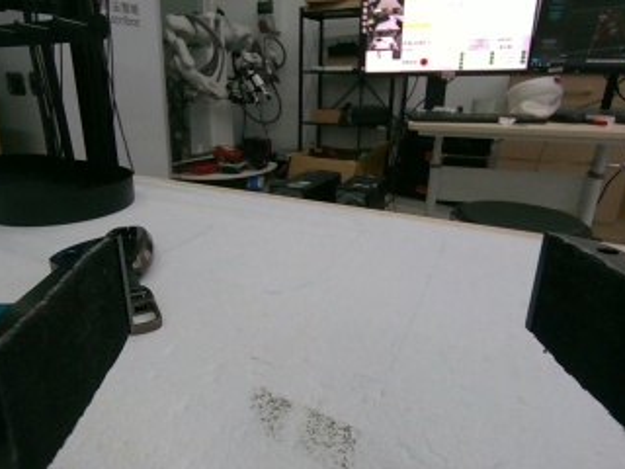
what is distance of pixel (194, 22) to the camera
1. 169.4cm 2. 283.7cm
2
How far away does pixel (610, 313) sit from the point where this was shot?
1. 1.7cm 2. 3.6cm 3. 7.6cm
3
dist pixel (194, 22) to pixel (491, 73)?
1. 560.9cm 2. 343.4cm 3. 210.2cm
3
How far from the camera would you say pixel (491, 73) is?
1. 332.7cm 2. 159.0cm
2
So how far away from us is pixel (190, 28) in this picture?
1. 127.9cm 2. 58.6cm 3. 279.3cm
3
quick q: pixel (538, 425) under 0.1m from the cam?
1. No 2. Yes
1
